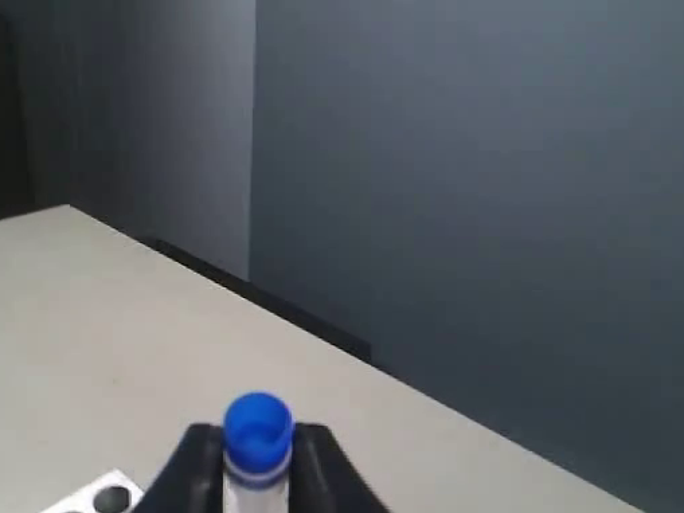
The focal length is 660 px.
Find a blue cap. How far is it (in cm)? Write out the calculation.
Location: (258, 422)
Edge pixels: (259, 392), (259, 473)
Size in the image = 473 - 392 = 81 px
Real size: about 1.3 cm
Depth = focal length * real size / size in the image = 660 * 1.3 / 81 = 10.6 cm
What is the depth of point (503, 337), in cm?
85.3
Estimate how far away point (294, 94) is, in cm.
100.6
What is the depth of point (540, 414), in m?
0.846
